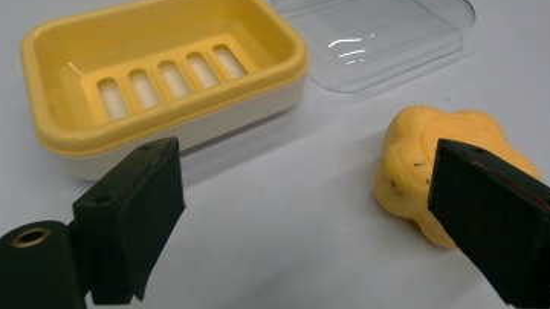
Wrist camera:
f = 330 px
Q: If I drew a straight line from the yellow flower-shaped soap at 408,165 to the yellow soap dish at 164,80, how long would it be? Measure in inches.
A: roughly 5.4 in
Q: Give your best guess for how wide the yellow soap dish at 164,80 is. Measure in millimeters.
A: Probably around 126 mm.
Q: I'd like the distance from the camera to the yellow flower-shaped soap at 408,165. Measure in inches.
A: About 5.2 in.
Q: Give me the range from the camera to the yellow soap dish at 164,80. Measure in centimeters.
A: Close to 18.9 cm.
